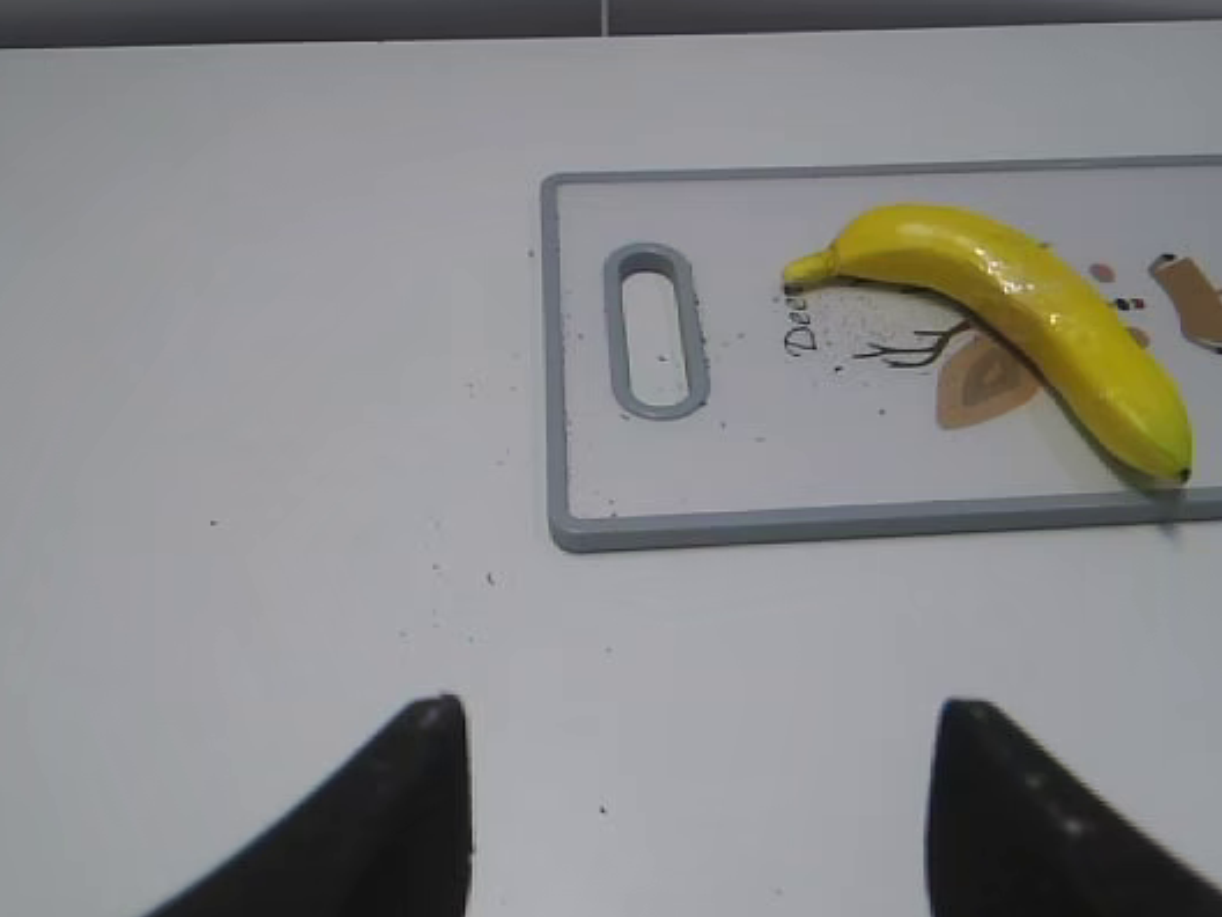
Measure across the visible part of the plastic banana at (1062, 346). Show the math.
Real size ~ 16.3 cm
Edges: (847, 227), (1189, 417)
Size in pixels = sqrt((1189 - 847)**2 + (417 - 227)**2) = 391 px
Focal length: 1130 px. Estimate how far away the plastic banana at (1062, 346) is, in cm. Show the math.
Depth = focal length * real size / size in pixels = 1130 * 16.3 / 391 = 47.1 cm
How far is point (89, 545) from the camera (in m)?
0.409
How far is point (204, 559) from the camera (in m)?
0.407
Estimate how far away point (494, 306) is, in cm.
49.7
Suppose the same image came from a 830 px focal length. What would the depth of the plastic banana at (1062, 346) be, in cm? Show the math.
Depth = focal length * real size / size in pixels = 830 * 16.3 / 391 = 34.6 cm
